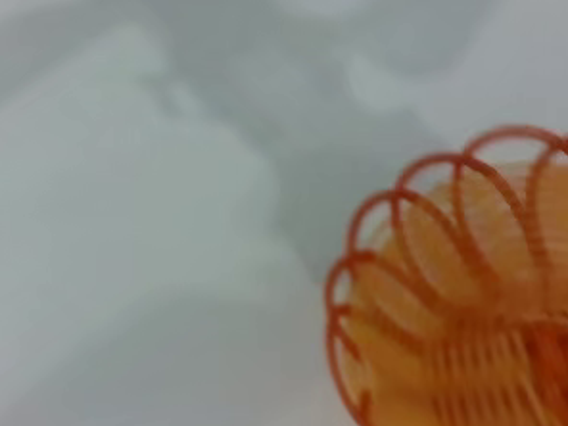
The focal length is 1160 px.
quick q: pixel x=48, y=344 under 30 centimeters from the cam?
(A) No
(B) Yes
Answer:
(A)
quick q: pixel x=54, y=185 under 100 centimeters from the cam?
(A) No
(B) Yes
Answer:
(B)
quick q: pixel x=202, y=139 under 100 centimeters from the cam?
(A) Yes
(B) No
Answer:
(A)
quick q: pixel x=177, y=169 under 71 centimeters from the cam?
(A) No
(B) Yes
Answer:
(B)
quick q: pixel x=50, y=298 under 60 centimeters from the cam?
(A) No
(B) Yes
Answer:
(B)
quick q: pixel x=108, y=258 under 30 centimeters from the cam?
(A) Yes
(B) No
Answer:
(B)
